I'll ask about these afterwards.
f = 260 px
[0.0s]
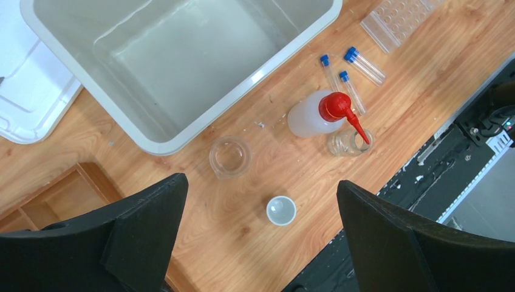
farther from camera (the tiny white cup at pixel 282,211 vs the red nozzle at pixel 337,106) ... The tiny white cup
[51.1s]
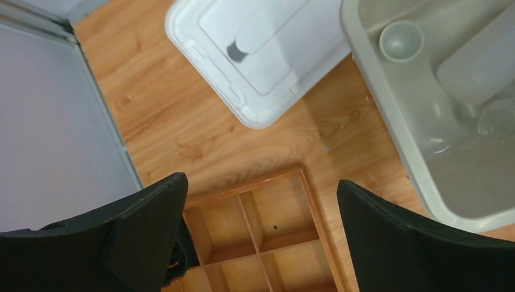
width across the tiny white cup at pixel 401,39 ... 2 inches
